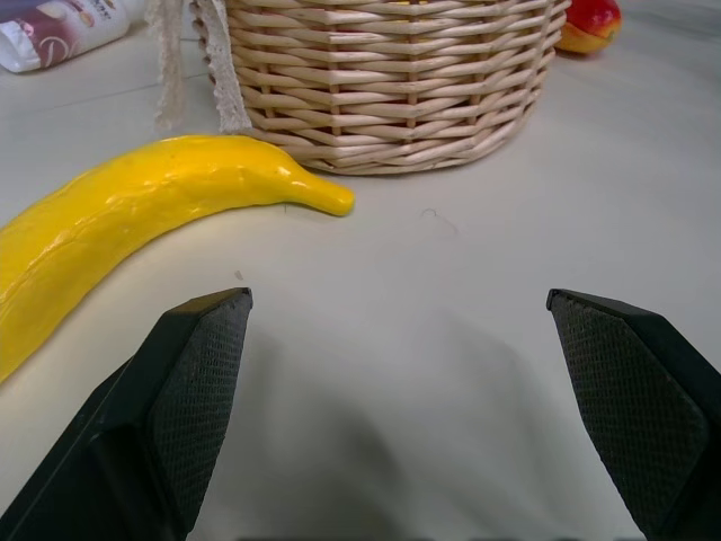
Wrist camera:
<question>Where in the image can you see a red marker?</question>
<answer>not in the image</answer>
